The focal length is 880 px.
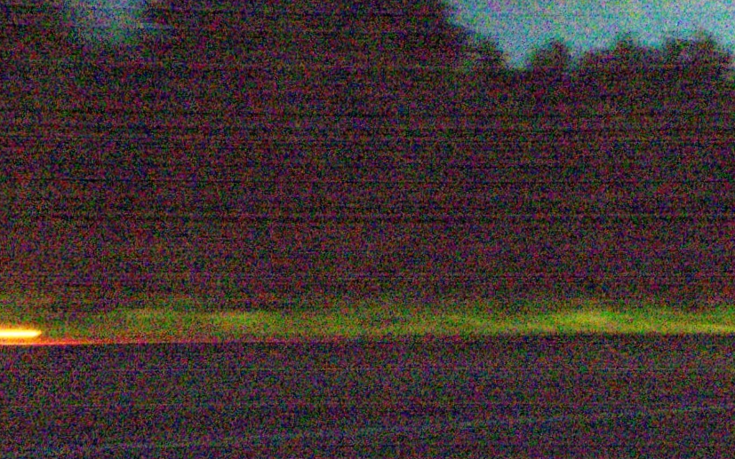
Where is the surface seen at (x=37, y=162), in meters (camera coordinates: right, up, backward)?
(-11.61, 2.19, -33.25)

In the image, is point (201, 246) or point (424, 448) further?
point (201, 246)

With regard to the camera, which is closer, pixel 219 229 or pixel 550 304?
pixel 219 229

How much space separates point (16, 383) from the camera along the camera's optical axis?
357 inches

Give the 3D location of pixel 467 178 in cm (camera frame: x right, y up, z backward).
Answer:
(433, 210, -3710)

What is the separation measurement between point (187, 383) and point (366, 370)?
6.91ft

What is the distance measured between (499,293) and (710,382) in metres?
25.0

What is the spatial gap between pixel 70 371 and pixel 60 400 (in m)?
0.30

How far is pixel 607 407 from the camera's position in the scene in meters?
11.2

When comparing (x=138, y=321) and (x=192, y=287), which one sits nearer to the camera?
(x=138, y=321)

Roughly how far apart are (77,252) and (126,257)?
201cm

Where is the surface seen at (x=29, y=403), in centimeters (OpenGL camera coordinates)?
(-329, -167, -900)

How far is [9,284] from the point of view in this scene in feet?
101

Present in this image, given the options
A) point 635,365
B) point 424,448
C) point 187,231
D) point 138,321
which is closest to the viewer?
point 424,448

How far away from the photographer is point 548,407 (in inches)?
440

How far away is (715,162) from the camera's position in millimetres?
41818

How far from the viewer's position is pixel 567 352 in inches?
465

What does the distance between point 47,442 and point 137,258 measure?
23333 mm

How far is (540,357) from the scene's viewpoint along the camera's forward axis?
11.6 m

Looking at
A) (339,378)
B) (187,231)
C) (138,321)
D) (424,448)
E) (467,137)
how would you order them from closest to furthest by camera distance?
1. (424,448)
2. (339,378)
3. (138,321)
4. (187,231)
5. (467,137)

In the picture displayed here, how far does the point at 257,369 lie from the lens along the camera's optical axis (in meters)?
10.0

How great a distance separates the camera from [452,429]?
9371 mm

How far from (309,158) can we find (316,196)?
1899 mm
